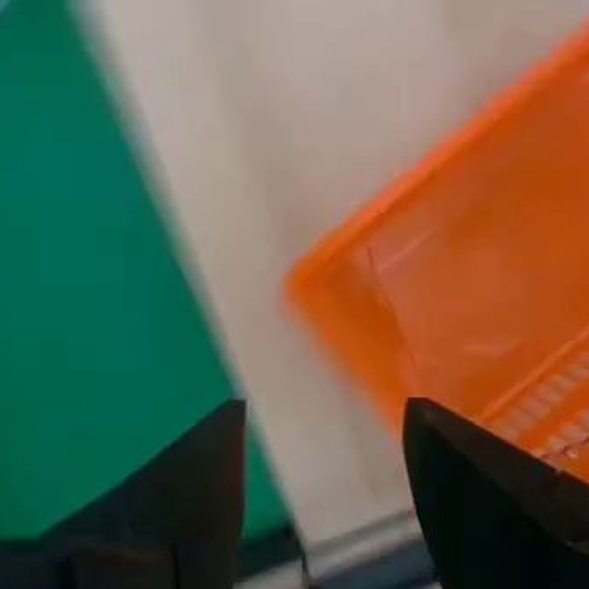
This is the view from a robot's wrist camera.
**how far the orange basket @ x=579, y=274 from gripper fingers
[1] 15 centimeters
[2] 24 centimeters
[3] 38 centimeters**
1

